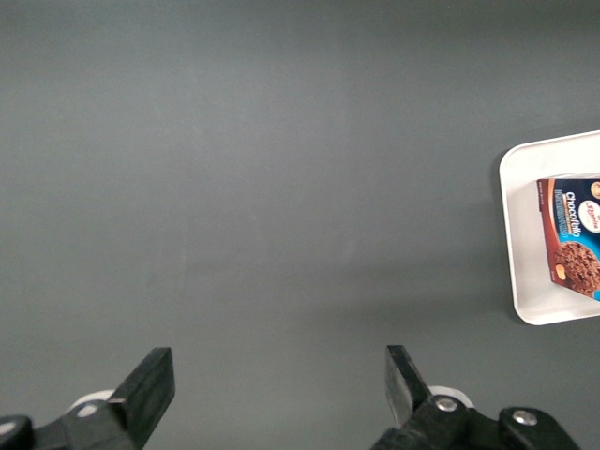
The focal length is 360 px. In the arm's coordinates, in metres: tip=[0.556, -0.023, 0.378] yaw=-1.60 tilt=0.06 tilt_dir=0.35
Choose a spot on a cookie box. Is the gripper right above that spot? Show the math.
Cookie box: pixel (574, 235)
Where the gripper would land: (298, 240)
Gap right in the image ~ 0.337 m
Gap up in the image ~ 0.010 m
Image right, in the arm's axes = (cos(yaw), sin(yaw)) = (cos(-1.60), sin(-1.60)) = (-0.029, -1.000)
Image up, in the arm's axes = (-sin(yaw), cos(yaw)) = (1.000, -0.029)
Move = gap right * image right + gap up * image up = 0.337 * (-0.029, -1.000) + 0.010 * (1.000, -0.029) = (0.000, -0.337) m
New position = tip + move = (0.556, -0.023) + (0.000, -0.337) = (0.556, -0.360) m
Length of the move = sqrt(0.000**2 + (-0.337)**2) = 0.337 m
Lined up (within 0.02 m)? 0.337 >= 0.02, so no
